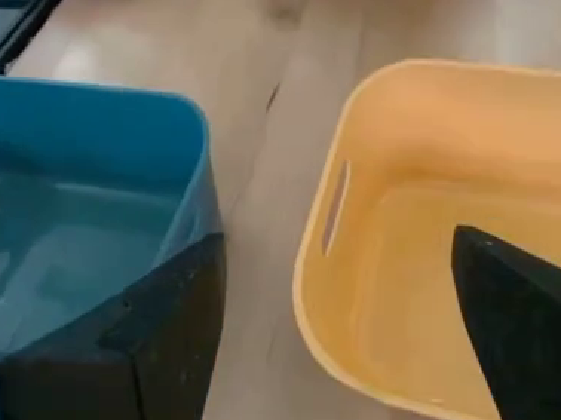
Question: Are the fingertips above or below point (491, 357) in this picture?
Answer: In the picture, the fingertips are above point (491, 357).

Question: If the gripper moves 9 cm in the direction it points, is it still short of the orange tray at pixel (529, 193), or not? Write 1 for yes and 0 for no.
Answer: 1

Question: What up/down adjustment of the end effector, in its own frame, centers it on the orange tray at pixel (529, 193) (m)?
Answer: The gripper should go 0.040 m down.

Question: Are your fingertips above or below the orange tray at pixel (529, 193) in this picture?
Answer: The fingertips appear below the orange tray at pixel (529, 193) in the picture.

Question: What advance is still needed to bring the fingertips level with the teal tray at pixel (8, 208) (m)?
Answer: Approximately 0.181 m.

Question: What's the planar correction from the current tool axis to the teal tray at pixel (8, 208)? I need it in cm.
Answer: Shift 18.7 cm left and 6.9 cm down.

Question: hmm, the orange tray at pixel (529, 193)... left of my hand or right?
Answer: Right, no doubt.

